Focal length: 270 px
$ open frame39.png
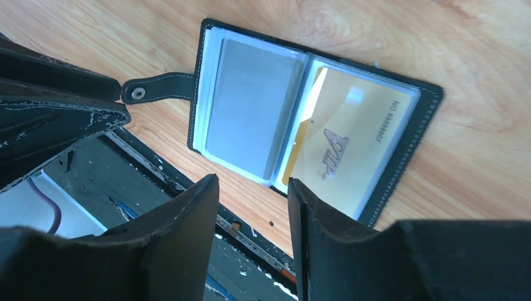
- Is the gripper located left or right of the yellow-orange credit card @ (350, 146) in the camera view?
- Left
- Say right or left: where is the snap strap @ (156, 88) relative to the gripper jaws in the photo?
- Left
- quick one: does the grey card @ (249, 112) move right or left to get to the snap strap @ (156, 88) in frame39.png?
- Left
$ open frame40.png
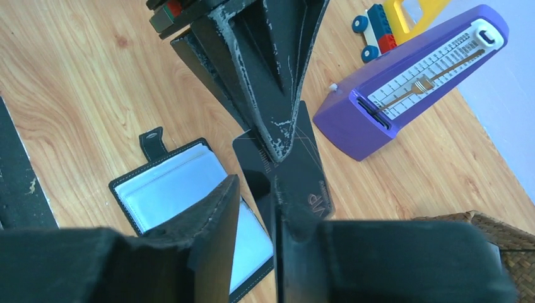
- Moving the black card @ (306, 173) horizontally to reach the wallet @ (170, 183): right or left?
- Left
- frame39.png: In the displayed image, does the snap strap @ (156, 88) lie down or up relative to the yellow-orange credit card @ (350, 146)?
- Up
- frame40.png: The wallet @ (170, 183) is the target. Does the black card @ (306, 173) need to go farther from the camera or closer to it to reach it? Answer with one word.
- Farther
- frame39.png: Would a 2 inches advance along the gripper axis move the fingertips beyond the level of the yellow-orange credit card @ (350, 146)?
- Yes
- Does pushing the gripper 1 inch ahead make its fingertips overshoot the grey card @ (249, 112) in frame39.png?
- No
